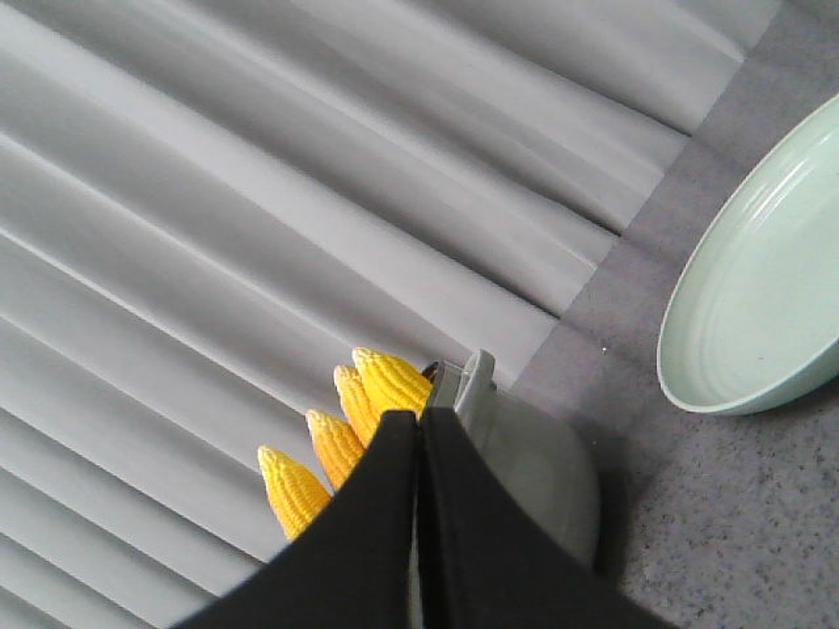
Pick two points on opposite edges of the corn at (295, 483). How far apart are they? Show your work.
True size: about 3.8 cm
Edges: (268, 497), (312, 475)
Apparent size = sqrt((312 - 268)^2 + (497 - 475)^2) = 49 px
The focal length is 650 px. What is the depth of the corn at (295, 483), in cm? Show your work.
Distance from the camera = focal length * true size / apparent size = 650 * 3.8 / 49 = 50.4 cm
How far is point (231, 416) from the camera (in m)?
0.946
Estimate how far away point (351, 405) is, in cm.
54.0
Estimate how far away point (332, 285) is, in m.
0.843
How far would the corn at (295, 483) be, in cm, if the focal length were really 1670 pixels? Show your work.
Distance from the camera = focal length * true size / apparent size = 1670 * 3.8 / 49 = 129.5 cm
